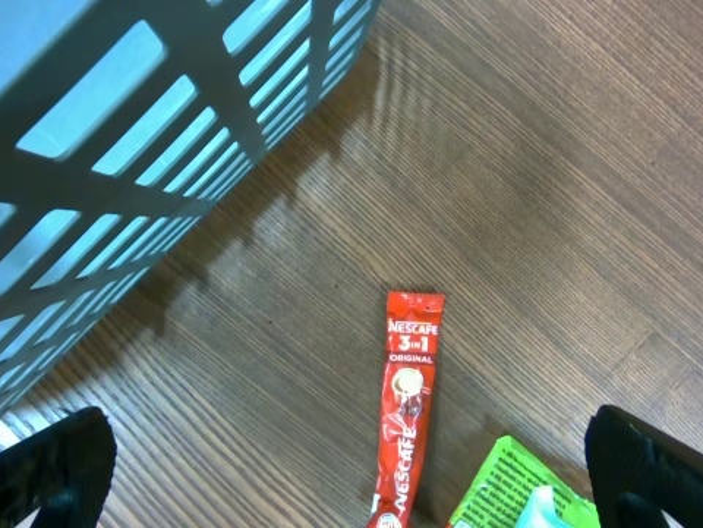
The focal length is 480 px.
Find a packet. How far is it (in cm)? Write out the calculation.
Location: (415, 308)
Edges: (382, 408), (428, 413)
Size in pixels = √((428 − 382)² + (413 − 408)²) = 46 px
Physical size ≈ 2.8 cm
Depth = focal length × physical size ÷ size in pixels = 480 × 2.8 ÷ 46 = 29.2 cm
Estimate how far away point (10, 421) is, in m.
0.283
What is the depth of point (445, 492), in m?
0.295
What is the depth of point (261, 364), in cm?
28.9
